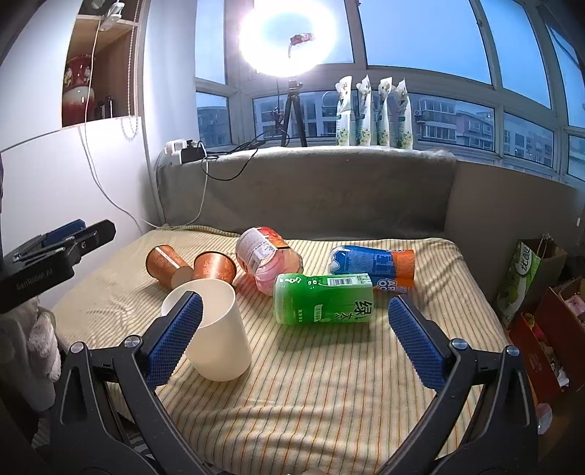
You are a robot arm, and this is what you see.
[INFO] the spot at pixel (x=413, y=289) z-depth: 11.9 in
[INFO] sensor-to-spot at pixel (x=461, y=273) distance: 12.3 in
[INFO] camera depth of the spot at pixel (x=244, y=284): 14.4 in
[INFO] farther item, the spot at pixel (x=155, y=153) vs the spot at pixel (x=167, y=280): the spot at pixel (x=155, y=153)
[INFO] point-to-point distance the spot at pixel (x=461, y=273)–the spot at pixel (x=413, y=289): 4.5 in
[INFO] the spot at pixel (x=244, y=284) to the spot at pixel (x=167, y=280) straight line: 5.2 in
[INFO] the spot at pixel (x=276, y=207) depth from viewpoint: 21.6 in
[INFO] depth to the spot at pixel (x=314, y=338): 9.8 in
